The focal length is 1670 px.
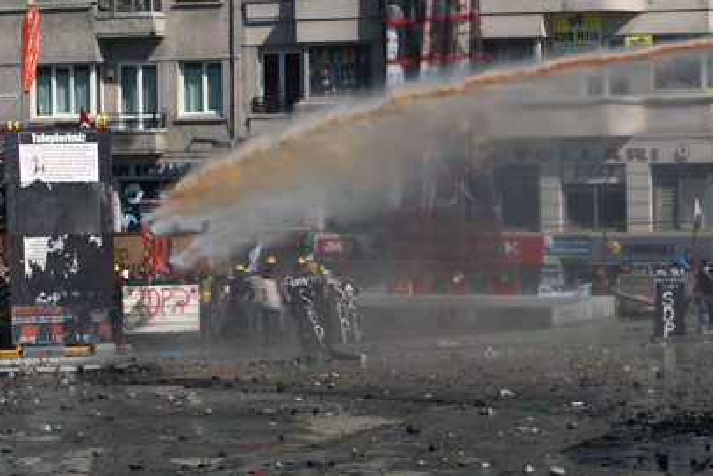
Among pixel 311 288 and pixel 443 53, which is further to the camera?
pixel 443 53

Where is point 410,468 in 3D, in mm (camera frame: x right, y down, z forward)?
(631, 2691, 19682)

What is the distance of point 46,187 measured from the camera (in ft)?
107

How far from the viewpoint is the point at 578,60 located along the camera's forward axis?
27456 millimetres

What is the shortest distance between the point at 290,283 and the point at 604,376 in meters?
8.99

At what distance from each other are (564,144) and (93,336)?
18.4 meters

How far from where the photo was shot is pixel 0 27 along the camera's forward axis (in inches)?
2298

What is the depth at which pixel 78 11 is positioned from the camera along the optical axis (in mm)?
57607

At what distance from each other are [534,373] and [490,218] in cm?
1766

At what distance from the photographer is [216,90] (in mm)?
56653

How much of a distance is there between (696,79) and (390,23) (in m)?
9.28

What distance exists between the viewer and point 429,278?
1791 inches

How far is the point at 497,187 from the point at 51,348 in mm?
18410

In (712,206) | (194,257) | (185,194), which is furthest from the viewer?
(712,206)

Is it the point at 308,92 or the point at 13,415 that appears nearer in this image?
the point at 13,415

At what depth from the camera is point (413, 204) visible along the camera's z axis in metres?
45.7

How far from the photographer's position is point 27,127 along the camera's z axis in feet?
186

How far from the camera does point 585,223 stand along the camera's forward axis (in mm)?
47172

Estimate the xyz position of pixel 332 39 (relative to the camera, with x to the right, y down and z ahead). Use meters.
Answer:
(-0.76, -6.36, 53.59)

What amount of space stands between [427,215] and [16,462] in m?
25.8

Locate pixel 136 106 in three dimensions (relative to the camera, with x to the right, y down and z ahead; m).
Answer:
(-7.45, -4.48, 57.37)

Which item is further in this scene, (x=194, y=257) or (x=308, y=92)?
(x=308, y=92)

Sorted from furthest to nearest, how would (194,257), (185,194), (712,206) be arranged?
(712,206) > (194,257) > (185,194)
